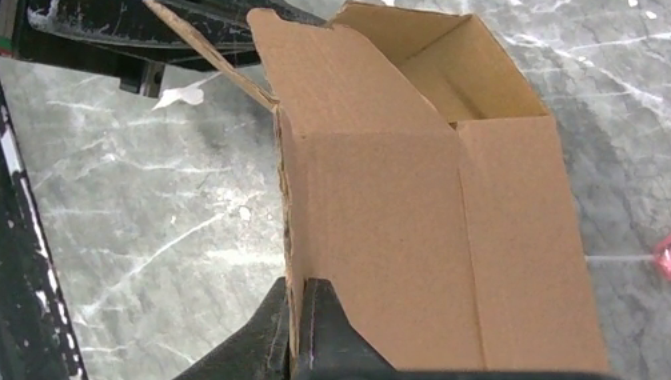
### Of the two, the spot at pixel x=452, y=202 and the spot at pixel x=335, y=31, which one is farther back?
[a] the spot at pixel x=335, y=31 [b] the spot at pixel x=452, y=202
a

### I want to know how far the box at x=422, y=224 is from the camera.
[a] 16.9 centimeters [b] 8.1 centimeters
a

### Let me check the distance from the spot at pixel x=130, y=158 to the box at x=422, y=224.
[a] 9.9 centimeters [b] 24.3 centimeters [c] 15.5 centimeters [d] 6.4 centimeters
b

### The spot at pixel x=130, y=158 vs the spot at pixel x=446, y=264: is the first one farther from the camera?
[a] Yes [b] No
a

